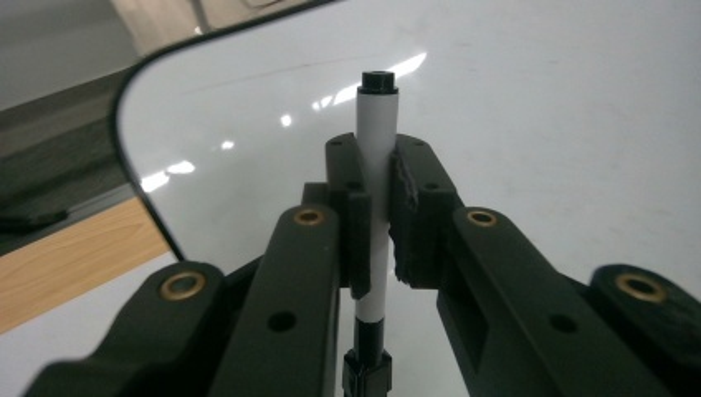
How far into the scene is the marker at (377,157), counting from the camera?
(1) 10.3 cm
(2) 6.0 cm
1

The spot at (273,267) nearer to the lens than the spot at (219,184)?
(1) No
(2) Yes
2

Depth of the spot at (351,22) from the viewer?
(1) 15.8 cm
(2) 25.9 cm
1

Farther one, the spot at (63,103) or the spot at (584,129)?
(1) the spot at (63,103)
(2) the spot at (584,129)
1

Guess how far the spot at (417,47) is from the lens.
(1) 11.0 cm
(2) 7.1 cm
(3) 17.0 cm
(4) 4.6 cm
3

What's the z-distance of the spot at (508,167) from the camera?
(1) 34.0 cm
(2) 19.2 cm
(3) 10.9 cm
2

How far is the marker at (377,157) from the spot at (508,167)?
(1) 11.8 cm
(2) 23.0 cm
1

